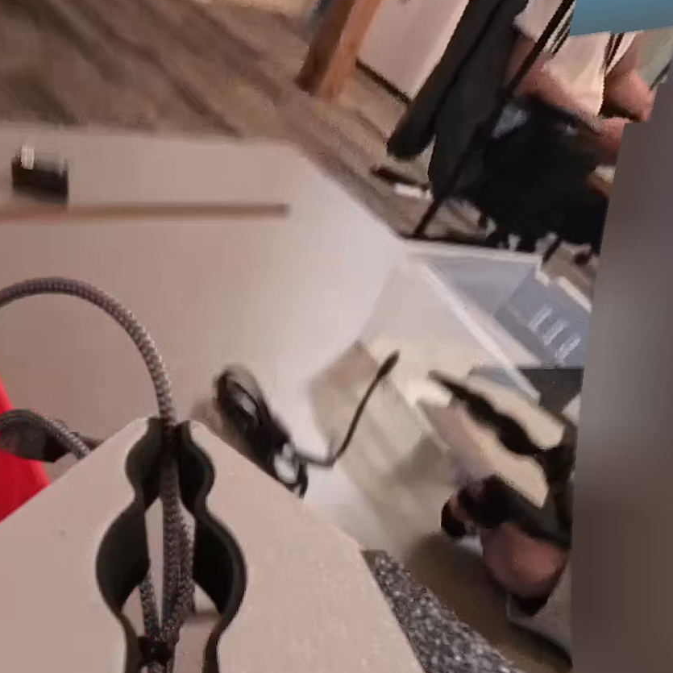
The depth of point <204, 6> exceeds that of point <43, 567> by 450.5 cm.
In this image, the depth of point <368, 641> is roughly 7.7 cm.
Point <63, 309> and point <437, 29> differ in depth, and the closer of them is point <63, 309>.
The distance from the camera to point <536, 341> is 80.0 cm.
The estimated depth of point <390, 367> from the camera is 63.4 cm.
